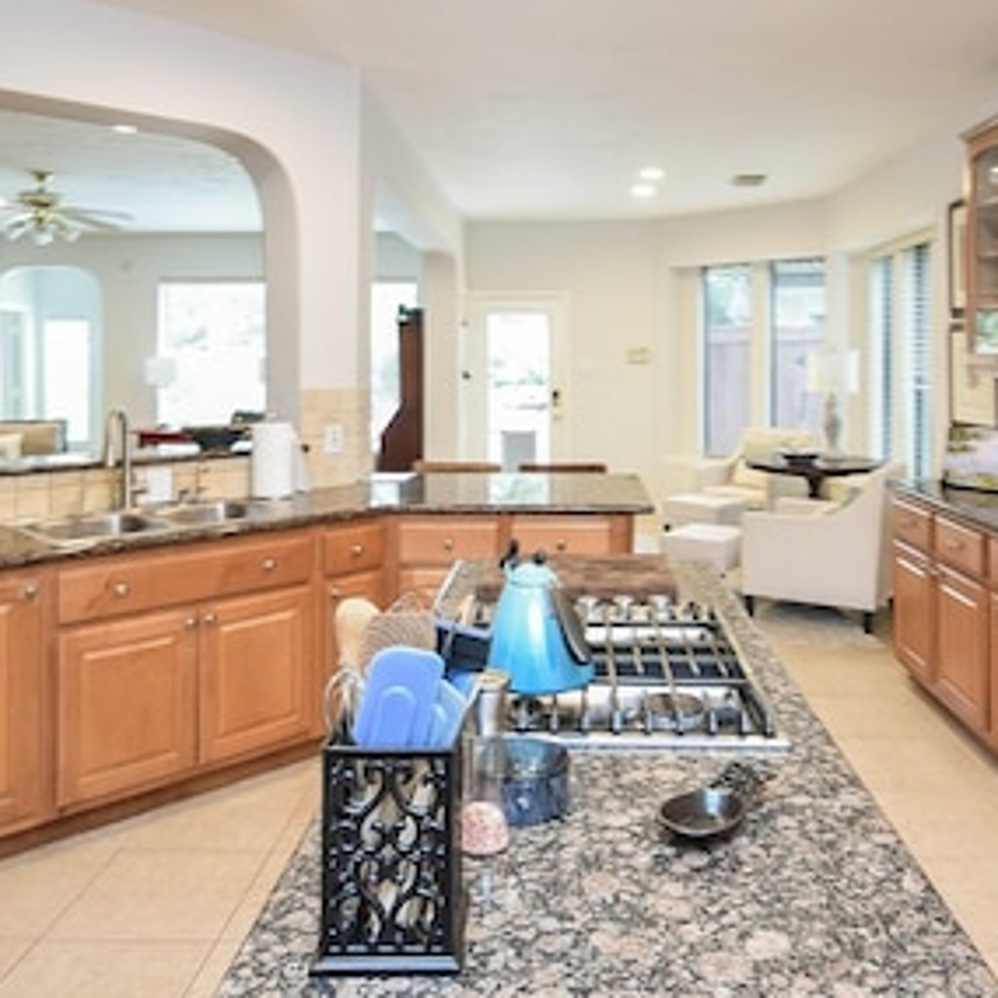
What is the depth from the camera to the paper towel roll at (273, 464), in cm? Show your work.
Opposite edges: (276, 420), (276, 499)
True size across the line of sight ~ 30.0 cm
Size in pixels = 499 - 420 = 79 px
Focal length ~ 1010 px
Distance from the camera = focal length * true size / size in pixels = 1010 * 30.0 / 79 = 383.5 cm
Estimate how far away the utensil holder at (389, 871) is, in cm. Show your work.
Opposite edges: (401, 749), (390, 976)
True size across the line of sight ~ 20.4 cm
Size in pixels = sqrt((401 - 390)**2 + (976 - 749)**2) = 227 px
Distance from the camera = focal length * true size / size in pixels = 1010 * 20.4 / 227 = 90.8 cm
